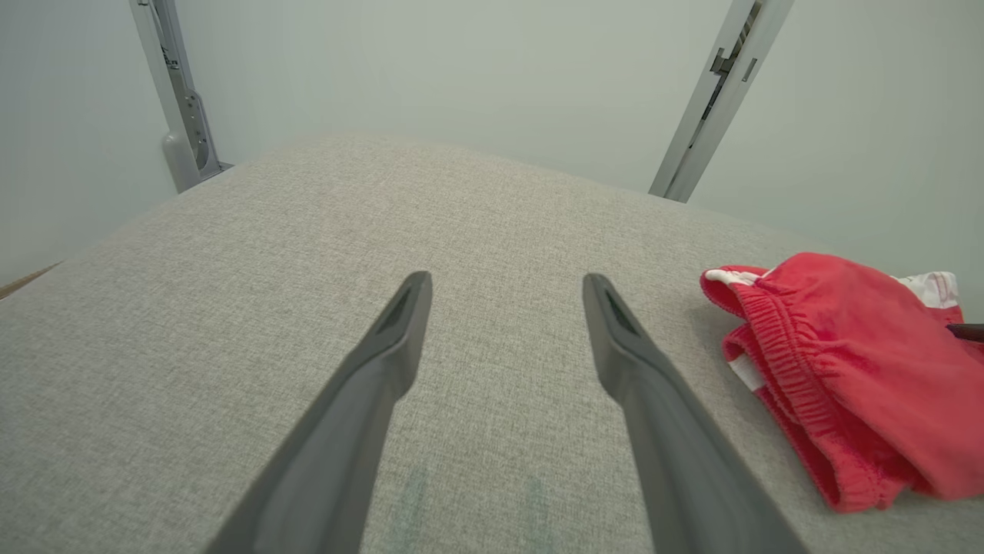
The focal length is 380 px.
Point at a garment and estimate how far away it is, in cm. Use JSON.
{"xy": [846, 352], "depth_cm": 16.6}
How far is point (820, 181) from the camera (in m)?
0.64
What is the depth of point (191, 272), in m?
0.22
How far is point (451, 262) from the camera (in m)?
0.25
